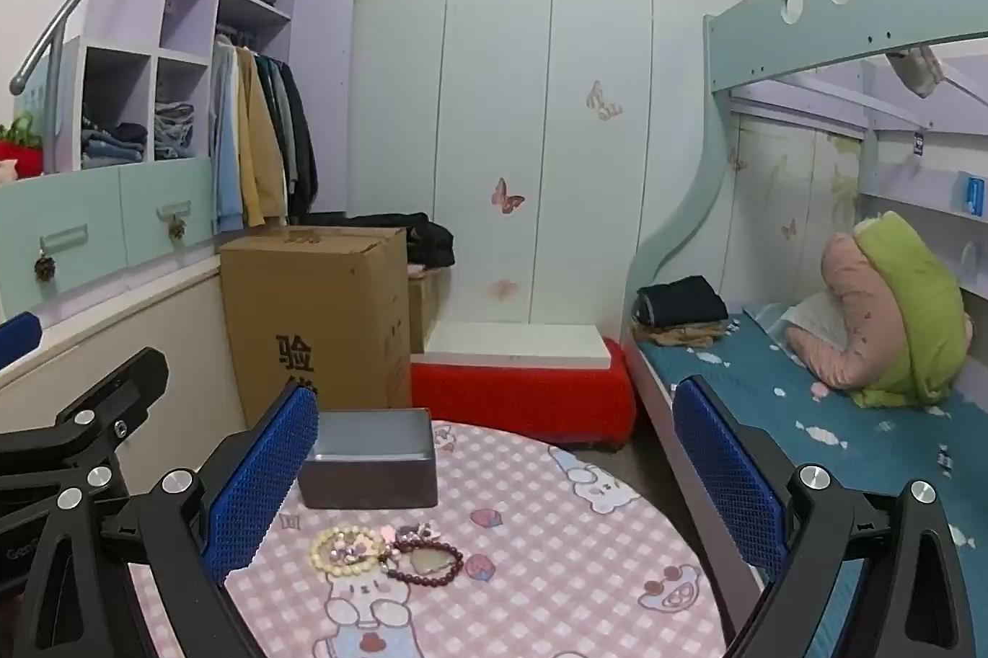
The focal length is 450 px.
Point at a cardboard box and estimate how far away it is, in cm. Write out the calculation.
Location: (424, 287)
Edges: (427, 270), (427, 339)
Apparent size = 339 − 270 = 69 px
Actual size ≈ 24.8 cm
Depth = focal length × actual size / apparent size = 450 × 24.8 / 69 = 161.7 cm
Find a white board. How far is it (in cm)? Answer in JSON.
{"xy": [496, 47], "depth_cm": 154.6}
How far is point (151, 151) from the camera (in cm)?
85.3
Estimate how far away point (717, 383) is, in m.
1.20
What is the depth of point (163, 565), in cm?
4.2
